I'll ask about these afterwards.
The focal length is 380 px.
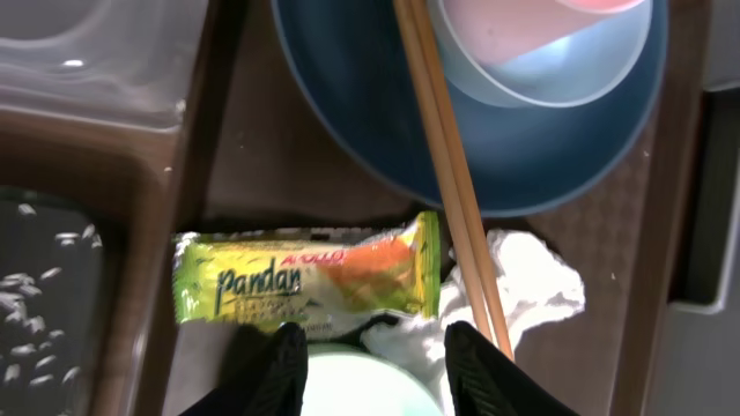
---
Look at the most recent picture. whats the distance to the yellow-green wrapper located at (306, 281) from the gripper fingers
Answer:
10.2 cm
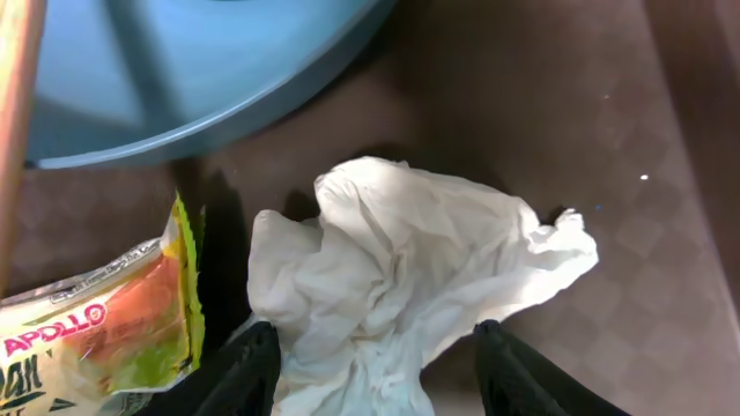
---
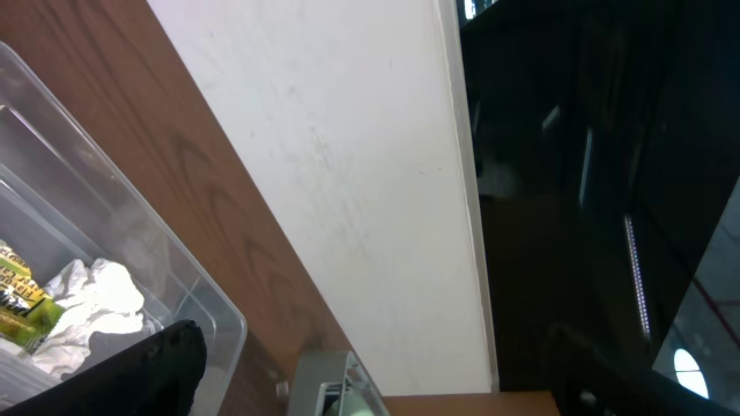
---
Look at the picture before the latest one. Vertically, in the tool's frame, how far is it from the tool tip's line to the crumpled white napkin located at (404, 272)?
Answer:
1.2 cm up
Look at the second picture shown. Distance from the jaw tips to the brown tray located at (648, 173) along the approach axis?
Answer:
4.2 cm
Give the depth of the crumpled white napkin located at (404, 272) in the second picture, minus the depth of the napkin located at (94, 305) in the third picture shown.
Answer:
-22.1 cm
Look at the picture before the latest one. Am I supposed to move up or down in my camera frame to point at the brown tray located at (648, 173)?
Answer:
up
